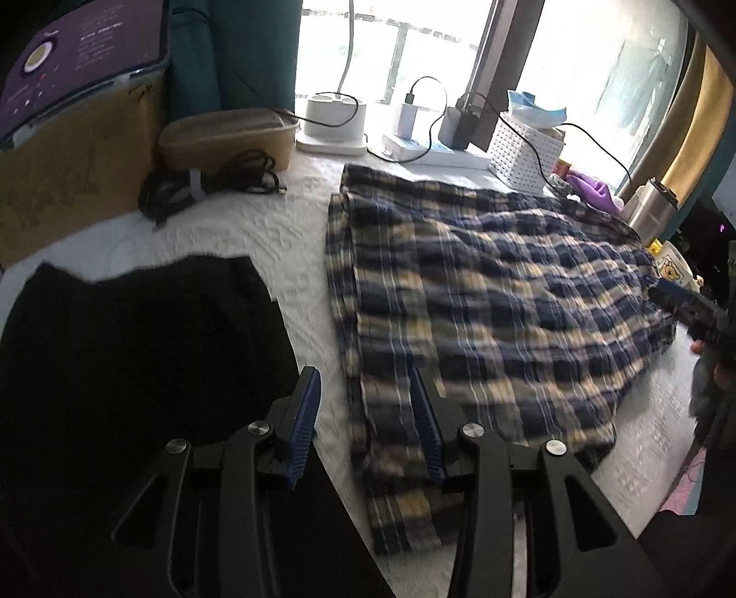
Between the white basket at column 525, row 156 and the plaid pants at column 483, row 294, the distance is 31.4 cm.
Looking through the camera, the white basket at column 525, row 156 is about 34.6 cm away.
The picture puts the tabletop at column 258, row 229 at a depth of 22.0 cm.
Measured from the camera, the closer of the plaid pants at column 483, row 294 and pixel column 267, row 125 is the plaid pants at column 483, row 294.
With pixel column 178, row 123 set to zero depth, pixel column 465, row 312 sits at -4.2 cm.
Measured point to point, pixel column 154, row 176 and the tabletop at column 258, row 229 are 12.6 cm apart.
